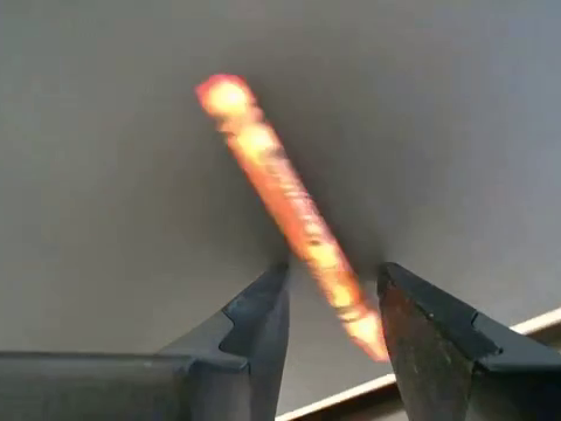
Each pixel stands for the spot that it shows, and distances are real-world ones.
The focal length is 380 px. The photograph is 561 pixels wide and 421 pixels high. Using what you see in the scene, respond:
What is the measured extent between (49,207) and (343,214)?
85 mm

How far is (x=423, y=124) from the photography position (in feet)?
0.33

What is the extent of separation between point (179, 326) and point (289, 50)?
3.57 inches

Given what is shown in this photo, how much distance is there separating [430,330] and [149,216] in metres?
0.08

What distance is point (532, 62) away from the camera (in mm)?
96

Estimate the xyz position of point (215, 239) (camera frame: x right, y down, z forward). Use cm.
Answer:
(-1.9, 0.9, 11.3)

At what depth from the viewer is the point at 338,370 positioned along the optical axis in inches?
5.11

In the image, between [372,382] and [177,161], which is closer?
[177,161]

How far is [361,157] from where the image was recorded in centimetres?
10.5

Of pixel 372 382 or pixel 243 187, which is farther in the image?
pixel 372 382

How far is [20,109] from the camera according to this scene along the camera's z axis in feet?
0.33

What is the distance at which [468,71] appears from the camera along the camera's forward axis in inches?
3.81

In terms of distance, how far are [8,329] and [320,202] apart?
11.0 centimetres

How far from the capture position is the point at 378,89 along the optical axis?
0.10m

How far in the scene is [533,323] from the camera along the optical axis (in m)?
0.12

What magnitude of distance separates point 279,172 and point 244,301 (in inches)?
1.32

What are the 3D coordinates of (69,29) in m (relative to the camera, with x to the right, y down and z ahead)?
(-0.053, -0.045, 0.095)

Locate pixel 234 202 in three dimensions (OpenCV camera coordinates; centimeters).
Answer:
(-1.3, -0.2, 11.0)

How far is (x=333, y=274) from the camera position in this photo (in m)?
0.10
